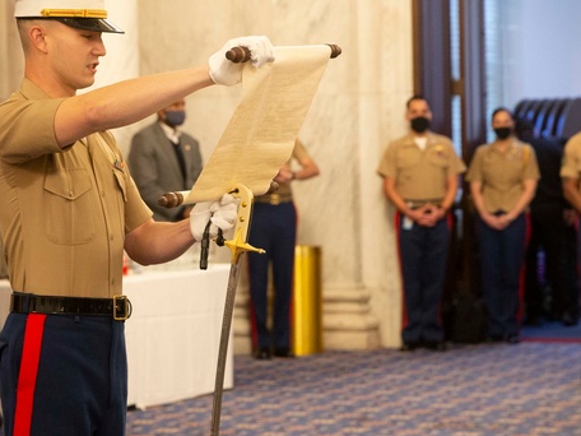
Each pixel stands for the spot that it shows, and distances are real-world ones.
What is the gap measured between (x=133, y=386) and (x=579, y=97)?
9.23 meters

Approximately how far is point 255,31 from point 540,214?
9.53 ft

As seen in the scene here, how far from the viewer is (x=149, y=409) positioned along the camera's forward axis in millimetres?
9295

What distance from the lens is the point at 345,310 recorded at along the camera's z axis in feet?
41.2

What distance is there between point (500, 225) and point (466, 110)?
1414mm

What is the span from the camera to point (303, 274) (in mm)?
12123

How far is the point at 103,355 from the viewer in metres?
3.36

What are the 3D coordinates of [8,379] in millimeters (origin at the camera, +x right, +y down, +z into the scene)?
(-592, 338, 3344)

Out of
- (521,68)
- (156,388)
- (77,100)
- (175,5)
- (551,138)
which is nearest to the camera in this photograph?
(77,100)

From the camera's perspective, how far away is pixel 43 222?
10.9ft

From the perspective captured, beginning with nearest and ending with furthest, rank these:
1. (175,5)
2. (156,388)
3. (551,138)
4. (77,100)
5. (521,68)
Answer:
1. (77,100)
2. (156,388)
3. (175,5)
4. (551,138)
5. (521,68)

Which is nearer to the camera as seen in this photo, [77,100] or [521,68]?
[77,100]

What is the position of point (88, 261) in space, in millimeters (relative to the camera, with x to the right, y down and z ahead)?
(-424, 92, 3353)

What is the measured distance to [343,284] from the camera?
12611 millimetres

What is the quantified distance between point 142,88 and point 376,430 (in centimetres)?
564

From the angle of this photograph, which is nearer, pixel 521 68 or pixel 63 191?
pixel 63 191

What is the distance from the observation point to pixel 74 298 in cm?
333

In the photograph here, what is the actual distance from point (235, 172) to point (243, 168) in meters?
0.02

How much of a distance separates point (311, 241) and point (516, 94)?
247 inches

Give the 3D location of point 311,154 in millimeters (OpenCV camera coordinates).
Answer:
(166, -501, 12722)

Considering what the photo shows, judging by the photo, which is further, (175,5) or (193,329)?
(175,5)

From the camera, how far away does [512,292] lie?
12.5 meters

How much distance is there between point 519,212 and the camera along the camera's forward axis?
1233 centimetres
